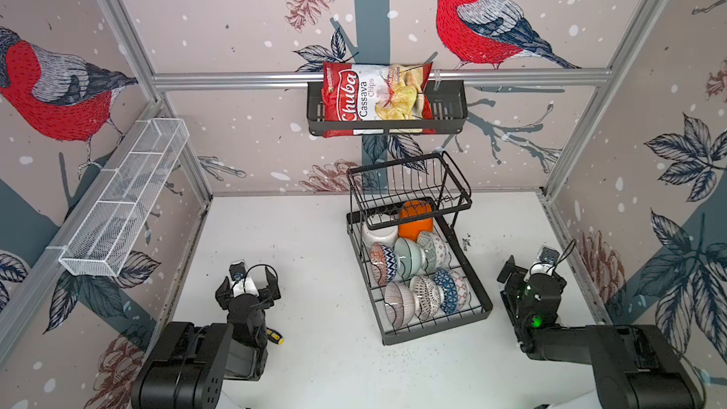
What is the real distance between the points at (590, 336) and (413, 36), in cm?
76.3
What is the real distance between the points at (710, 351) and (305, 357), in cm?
84.5
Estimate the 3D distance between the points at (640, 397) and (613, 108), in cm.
82.6
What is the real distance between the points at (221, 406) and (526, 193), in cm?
110.2
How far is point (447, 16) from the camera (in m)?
0.867
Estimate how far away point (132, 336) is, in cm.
89.0
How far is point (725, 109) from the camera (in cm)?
65.4
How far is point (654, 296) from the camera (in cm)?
83.5
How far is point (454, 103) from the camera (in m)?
0.956
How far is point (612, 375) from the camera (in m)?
0.464
